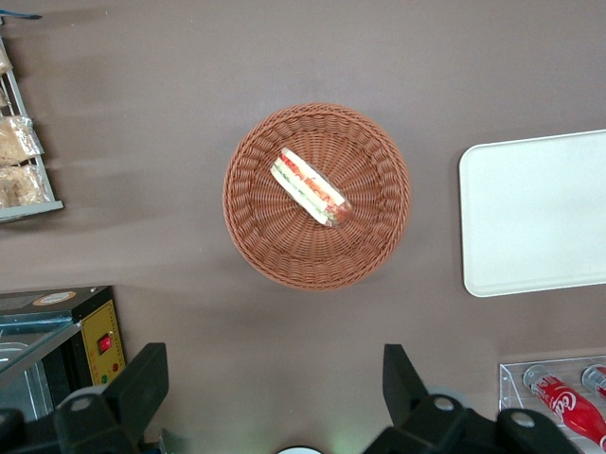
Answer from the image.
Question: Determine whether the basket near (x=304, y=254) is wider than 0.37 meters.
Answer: no

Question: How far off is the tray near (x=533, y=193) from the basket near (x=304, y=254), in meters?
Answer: 0.405 meters

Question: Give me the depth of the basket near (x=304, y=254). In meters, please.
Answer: 0.636 meters

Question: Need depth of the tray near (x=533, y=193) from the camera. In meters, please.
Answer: 0.623 meters

